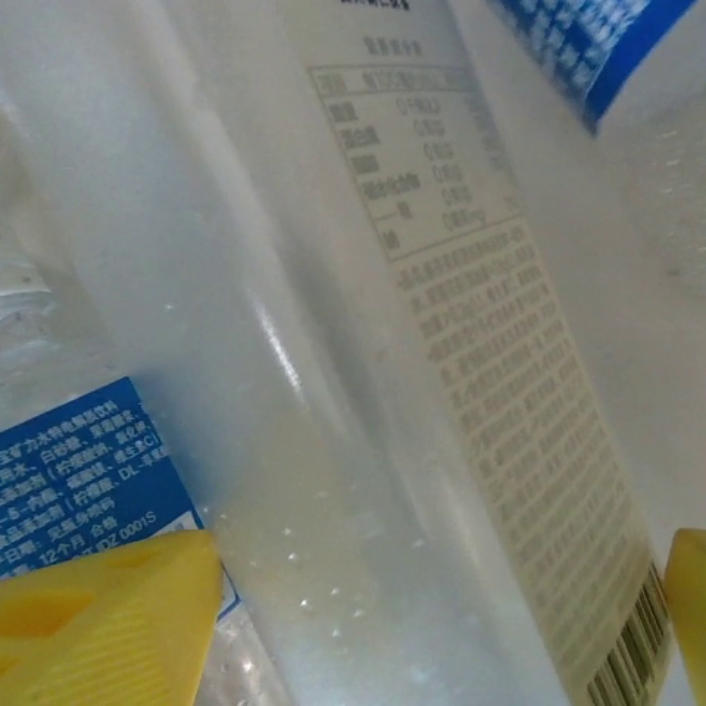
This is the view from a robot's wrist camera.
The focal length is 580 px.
[INFO] Fingers up or down in cam image for the white printed label located at (374, 87): Up.
[INFO] axial distance tip to the white printed label located at (374, 87): 1.3 centimetres.
[INFO] lateral move to align with the white printed label located at (374, 87): Left 0.9 centimetres.
